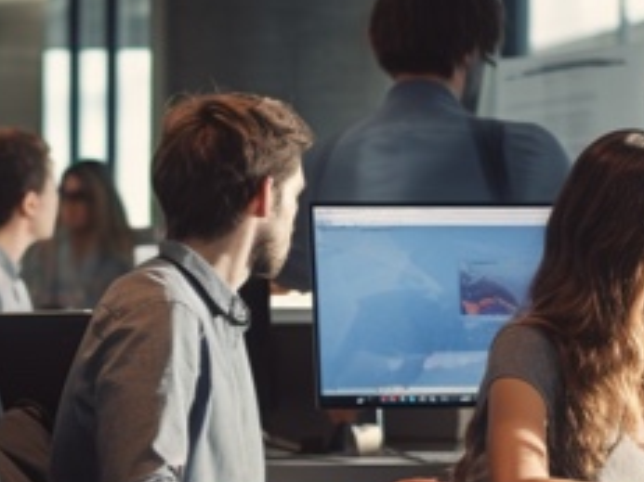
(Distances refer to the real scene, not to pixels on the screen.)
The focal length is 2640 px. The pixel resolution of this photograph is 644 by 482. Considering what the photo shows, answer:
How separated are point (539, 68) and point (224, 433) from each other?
4.24 m

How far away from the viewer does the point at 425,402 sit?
487 cm

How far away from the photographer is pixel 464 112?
5373 millimetres

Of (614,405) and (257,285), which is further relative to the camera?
(257,285)

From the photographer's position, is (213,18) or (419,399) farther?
(213,18)

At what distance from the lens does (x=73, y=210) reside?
9.11m

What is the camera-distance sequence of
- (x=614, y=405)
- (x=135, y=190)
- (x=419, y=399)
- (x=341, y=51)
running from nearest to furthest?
1. (x=614, y=405)
2. (x=419, y=399)
3. (x=341, y=51)
4. (x=135, y=190)

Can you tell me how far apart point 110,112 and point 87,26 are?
93cm

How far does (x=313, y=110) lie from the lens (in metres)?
9.05

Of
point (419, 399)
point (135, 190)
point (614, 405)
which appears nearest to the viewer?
point (614, 405)

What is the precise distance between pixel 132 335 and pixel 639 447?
0.74 m

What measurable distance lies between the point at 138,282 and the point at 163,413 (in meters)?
0.23

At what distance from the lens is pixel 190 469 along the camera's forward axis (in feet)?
12.6

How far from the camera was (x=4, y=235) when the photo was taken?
6.18 m

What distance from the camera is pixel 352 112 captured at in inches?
359

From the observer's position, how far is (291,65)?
906 centimetres

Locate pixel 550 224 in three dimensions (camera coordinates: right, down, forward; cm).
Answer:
(33, -2, 381)

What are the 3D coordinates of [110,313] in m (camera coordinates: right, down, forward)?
(-0.31, 0.11, 3.87)

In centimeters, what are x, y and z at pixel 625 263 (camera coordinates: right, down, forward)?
(43, 3, 370)

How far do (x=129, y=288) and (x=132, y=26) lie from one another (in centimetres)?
1245

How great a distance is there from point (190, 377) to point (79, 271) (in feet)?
17.3

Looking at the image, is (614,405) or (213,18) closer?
(614,405)

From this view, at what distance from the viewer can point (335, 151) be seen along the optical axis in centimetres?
549
